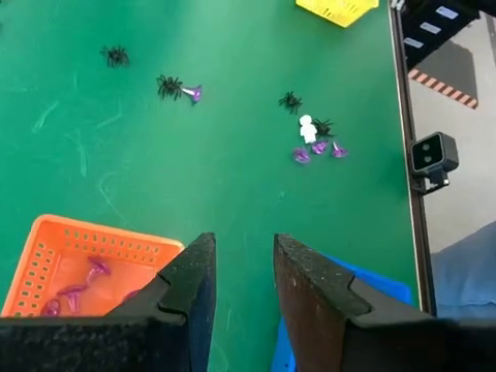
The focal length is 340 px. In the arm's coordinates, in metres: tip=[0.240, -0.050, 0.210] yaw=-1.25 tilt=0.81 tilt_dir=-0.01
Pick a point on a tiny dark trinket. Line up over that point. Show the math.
Tiny dark trinket: at (291, 102)
Where the gripper would land: (152, 300)
Error right in the picture: about 0.158 m
Error up in the picture: about 0.241 m
Picture right, in the arm's axes = (cos(yaw), sin(yaw)) = (cos(-1.25), sin(-1.25)) = (0.315, -0.949)
Picture up, in the arm's axes = (-sin(yaw), cos(yaw)) = (0.949, 0.315)
Move = error right * picture right + error up * picture up = 0.158 * (0.315, -0.949) + 0.241 * (0.949, 0.315) = (0.278, -0.074) m
Goal = tip + move = (0.240, -0.050) + (0.278, -0.074) = (0.518, -0.124) m
Length of the move = sqrt(0.278^2 + (-0.074)^2) = 0.288 m
Lined up before the move (within 0.02 m)? 0.288 >= 0.02, so no
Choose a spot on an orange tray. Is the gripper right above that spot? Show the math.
Orange tray: at (66, 241)
Where the gripper would land: (152, 300)
Error right in the picture: about -0.075 m
Error up in the picture: about 0.041 m
Picture right, in the arm's axes = (cos(yaw), sin(yaw)) = (cos(-1.25), sin(-1.25)) = (0.315, -0.949)
Picture up, in the arm's axes = (-sin(yaw), cos(yaw)) = (0.949, 0.315)
Move = error right * picture right + error up * picture up = -0.075 * (0.315, -0.949) + 0.041 * (0.949, 0.315) = (0.015, 0.084) m
Goal = tip + move = (0.240, -0.050) + (0.015, 0.084) = (0.255, 0.034) m
Length of the move = sqrt(0.015^2 + 0.084^2) = 0.085 m
Lined up (within 0.02 m)? 0.085 >= 0.02, so no
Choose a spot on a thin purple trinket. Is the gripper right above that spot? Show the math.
Thin purple trinket: at (301, 155)
Where the gripper would land: (152, 300)
Error right in the picture: about 0.164 m
Error up in the picture: about 0.168 m
Picture right, in the arm's axes = (cos(yaw), sin(yaw)) = (cos(-1.25), sin(-1.25)) = (0.315, -0.949)
Picture up, in the arm's axes = (-sin(yaw), cos(yaw)) = (0.949, 0.315)
Move = error right * picture right + error up * picture up = 0.164 * (0.315, -0.949) + 0.168 * (0.949, 0.315) = (0.211, -0.103) m
Goal = tip + move = (0.240, -0.050) + (0.211, -0.103) = (0.451, -0.153) m
Length of the move = sqrt(0.211^2 + (-0.103)^2) = 0.235 m
Lined up (within 0.02 m)? 0.235 >= 0.02, so no
